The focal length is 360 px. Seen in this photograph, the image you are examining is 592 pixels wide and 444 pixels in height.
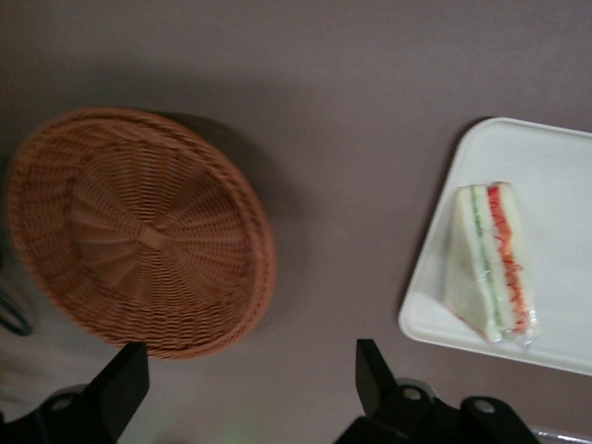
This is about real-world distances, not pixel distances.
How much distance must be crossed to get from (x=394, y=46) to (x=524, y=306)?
265 mm

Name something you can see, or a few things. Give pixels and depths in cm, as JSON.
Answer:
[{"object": "sandwich", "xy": [490, 264], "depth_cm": 34.9}, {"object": "round reddish-brown woven basket", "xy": [140, 232], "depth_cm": 41.0}]

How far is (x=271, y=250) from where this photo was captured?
1.155ft

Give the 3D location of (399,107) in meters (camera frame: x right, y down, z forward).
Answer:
(0.095, -0.113, 0.338)

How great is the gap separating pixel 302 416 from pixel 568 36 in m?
0.547

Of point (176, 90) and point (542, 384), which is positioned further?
point (542, 384)

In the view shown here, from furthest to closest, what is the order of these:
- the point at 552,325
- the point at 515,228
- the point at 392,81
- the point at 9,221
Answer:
the point at 552,325 > the point at 9,221 > the point at 515,228 > the point at 392,81

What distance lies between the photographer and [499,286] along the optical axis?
0.341 meters

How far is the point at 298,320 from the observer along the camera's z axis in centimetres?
45.8

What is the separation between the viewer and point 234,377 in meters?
0.515

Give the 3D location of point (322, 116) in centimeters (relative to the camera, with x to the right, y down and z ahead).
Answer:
(2.3, -10.8, 35.0)

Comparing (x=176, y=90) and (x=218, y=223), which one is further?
(x=218, y=223)

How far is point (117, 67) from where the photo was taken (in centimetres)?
35.3

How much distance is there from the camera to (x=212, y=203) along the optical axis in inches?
15.06

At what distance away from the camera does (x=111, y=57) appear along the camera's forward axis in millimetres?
350

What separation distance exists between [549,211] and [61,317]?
0.625m

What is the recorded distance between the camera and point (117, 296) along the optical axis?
0.454 meters

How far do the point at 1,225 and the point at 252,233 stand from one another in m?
0.347
